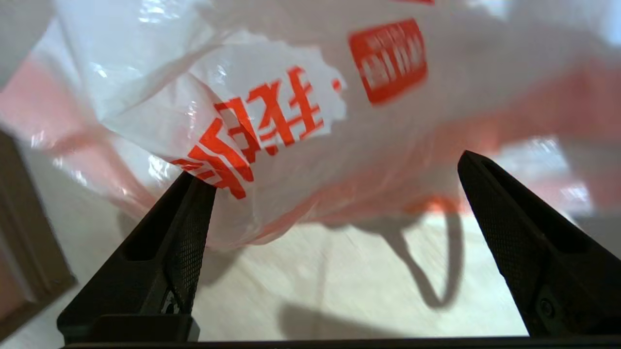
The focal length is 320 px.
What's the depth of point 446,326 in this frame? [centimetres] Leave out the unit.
26.3

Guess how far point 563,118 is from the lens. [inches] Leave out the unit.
6.9

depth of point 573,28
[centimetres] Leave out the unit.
15.6

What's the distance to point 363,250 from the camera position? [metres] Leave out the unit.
0.250

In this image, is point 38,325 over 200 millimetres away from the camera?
Yes.

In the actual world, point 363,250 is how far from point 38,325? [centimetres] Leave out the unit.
53.0

